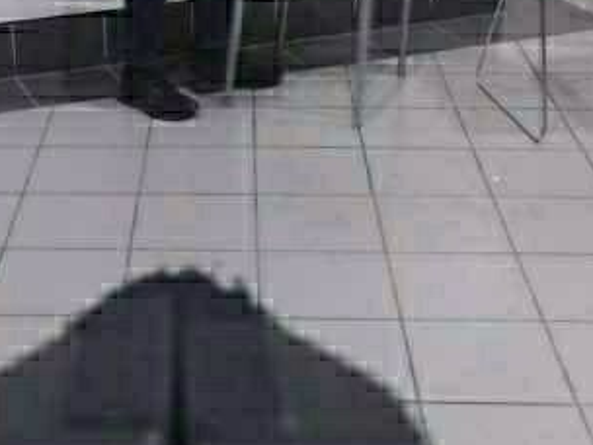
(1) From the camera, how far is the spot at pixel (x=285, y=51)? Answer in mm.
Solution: 3533
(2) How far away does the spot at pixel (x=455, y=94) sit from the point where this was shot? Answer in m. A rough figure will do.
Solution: 3.34
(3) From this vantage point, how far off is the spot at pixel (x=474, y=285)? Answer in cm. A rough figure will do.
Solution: 251
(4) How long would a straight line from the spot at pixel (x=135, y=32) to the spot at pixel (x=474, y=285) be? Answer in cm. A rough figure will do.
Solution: 111
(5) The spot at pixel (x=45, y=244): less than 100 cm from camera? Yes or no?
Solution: No
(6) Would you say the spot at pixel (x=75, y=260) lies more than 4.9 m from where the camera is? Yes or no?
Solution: No
